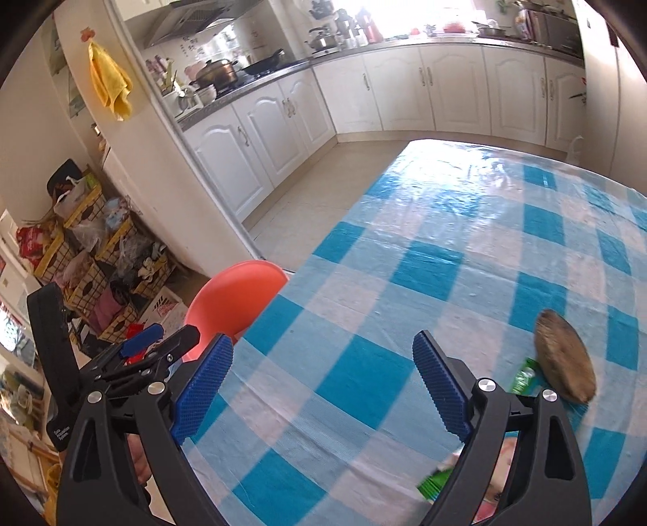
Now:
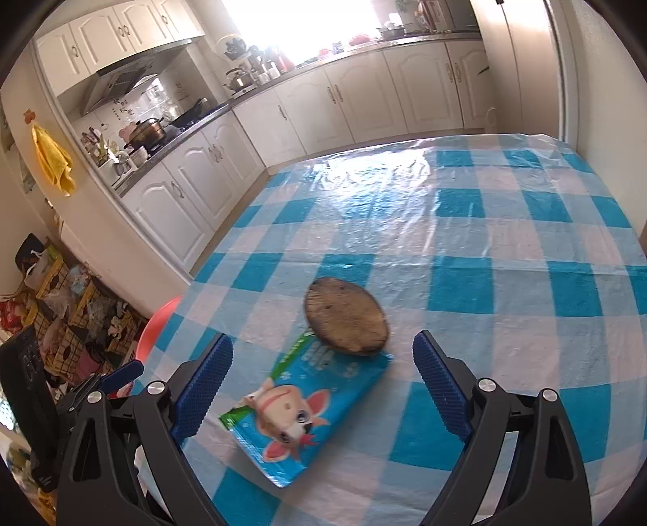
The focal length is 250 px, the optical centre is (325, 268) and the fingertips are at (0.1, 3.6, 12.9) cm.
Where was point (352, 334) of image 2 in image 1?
[580, 383]
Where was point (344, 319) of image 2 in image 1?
[574, 365]
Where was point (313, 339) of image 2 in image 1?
[536, 383]
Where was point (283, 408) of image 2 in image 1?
[506, 463]
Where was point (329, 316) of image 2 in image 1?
[566, 361]
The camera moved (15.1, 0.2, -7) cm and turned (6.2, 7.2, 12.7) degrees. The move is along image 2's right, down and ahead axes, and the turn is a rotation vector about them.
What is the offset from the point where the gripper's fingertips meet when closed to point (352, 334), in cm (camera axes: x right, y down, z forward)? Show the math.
Same point in image 1: (580, 383)
Lens distortion: too large to triangulate
Estimated depth ≈ 16.5 cm
Right of the camera = (x - centre x) * depth / focal length = (352 - 325) * 16.5 / 250 = 1.8 cm
Down from the camera = (y - centre y) * depth / focal length = (334 - 268) * 16.5 / 250 = 4.4 cm
From the fingertips = (right, down, depth) - fingertips = (1.8, 4.4, 16.5) - (0.1, 3.6, 12.9) = (1.7, 0.8, 3.6) cm
Is that point where the fingertips would close? no
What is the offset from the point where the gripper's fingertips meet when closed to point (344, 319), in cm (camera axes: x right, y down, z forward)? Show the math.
Same point in image 1: (574, 365)
Lens distortion: too large to triangulate
Estimated depth ≈ 17.6 cm
Right of the camera = (x - centre x) * depth / focal length = (344 - 325) * 17.6 / 250 = 1.3 cm
Down from the camera = (y - centre y) * depth / focal length = (319 - 268) * 17.6 / 250 = 3.6 cm
From the fingertips = (right, down, depth) - fingertips = (1.3, 3.6, 17.6) - (0.1, 3.6, 12.9) = (1.2, 0.0, 4.7) cm
Is that point where the fingertips would close? no
